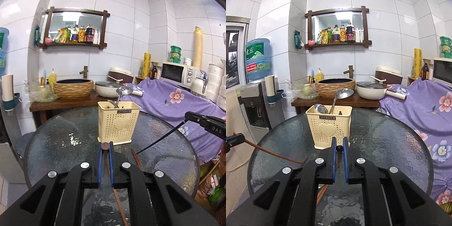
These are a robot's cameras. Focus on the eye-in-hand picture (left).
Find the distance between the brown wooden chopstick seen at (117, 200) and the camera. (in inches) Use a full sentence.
Measured from the camera, the brown wooden chopstick seen at (117, 200) is 8.0 in away.
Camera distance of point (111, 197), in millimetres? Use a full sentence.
From the viewpoint of this photo, point (111, 197) is 208 mm away.
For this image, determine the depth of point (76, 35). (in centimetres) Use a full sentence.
From the viewpoint of this photo, point (76, 35) is 87.8 cm away.
